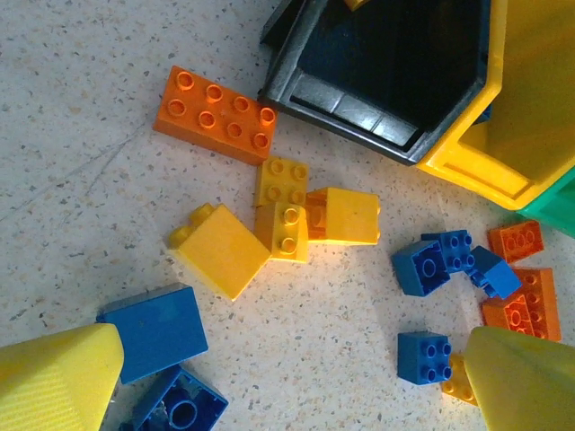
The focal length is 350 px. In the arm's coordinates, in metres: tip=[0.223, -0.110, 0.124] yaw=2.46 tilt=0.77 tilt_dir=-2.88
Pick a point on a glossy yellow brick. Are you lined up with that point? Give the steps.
Glossy yellow brick: pixel (218, 249)
Where the gripper would land, going straight down: (206, 306)
Gap right in the picture ≈ 0.005 m
Gap up in the picture ≈ 0.027 m
Picture right, in the arm's axes = (cos(yaw), sin(yaw)) = (cos(2.46), sin(2.46)) = (-0.777, 0.630)
Picture up, in the arm's axes = (-sin(yaw), cos(yaw)) = (-0.630, -0.777)
Move = gap right * picture right + gap up * picture up = 0.005 * (-0.777, 0.630) + 0.027 * (-0.630, -0.777) = (-0.021, -0.018) m
Target = tip + move = (0.223, -0.110) + (-0.021, -0.018) = (0.202, -0.128) m
Length of the move = sqrt((-0.021)^2 + (-0.018)^2) = 0.028 m
Lined up (within 0.02 m)? 0.028 >= 0.02, so no
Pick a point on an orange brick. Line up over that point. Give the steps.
Orange brick: pixel (204, 114)
Where the gripper would land, going straight down: (206, 306)
Gap right in the picture ≈ -0.002 m
Gap up in the picture ≈ 0.098 m
Picture right, in the arm's axes = (cos(yaw), sin(yaw)) = (cos(2.46), sin(2.46)) = (-0.777, 0.630)
Picture up, in the arm's axes = (-sin(yaw), cos(yaw)) = (-0.630, -0.777)
Move = gap right * picture right + gap up * picture up = -0.002 * (-0.777, 0.630) + 0.098 * (-0.630, -0.777) = (-0.060, -0.077) m
Target = tip + move = (0.223, -0.110) + (-0.060, -0.077) = (0.163, -0.187) m
Length of the move = sqrt((-0.060)^2 + (-0.077)^2) = 0.098 m
Lined up already (within 0.02 m)? 0.098 >= 0.02, so no
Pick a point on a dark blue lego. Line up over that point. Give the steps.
Dark blue lego: pixel (455, 241)
Where the gripper would land, going straight down: (206, 306)
Gap right in the picture ≈ 0.191 m
Gap up in the picture ≈ 0.036 m
Picture right, in the arm's axes = (cos(yaw), sin(yaw)) = (cos(2.46), sin(2.46)) = (-0.777, 0.630)
Picture up, in the arm's axes = (-sin(yaw), cos(yaw)) = (-0.630, -0.777)
Move = gap right * picture right + gap up * picture up = 0.191 * (-0.777, 0.630) + 0.036 * (-0.630, -0.777) = (-0.171, 0.092) m
Target = tip + move = (0.223, -0.110) + (-0.171, 0.092) = (0.052, -0.018) m
Length of the move = sqrt((-0.171)^2 + 0.092^2) = 0.194 m
Lined up already (within 0.02 m)? 0.194 >= 0.02, so no
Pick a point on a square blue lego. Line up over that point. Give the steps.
Square blue lego: pixel (424, 352)
Where the gripper would land, going straight down: (206, 306)
Gap right in the picture ≈ 0.155 m
Gap up in the picture ≈ -0.042 m
Picture right, in the arm's axes = (cos(yaw), sin(yaw)) = (cos(2.46), sin(2.46)) = (-0.777, 0.630)
Picture up, in the arm's axes = (-sin(yaw), cos(yaw)) = (-0.630, -0.777)
Move = gap right * picture right + gap up * picture up = 0.155 * (-0.777, 0.630) + (-0.042) * (-0.630, -0.777) = (-0.094, 0.130) m
Target = tip + move = (0.223, -0.110) + (-0.094, 0.130) = (0.129, 0.020) m
Length of the move = sqrt((-0.094)^2 + 0.130^2) = 0.160 m
Lined up already (within 0.02 m)? 0.160 >= 0.02, so no
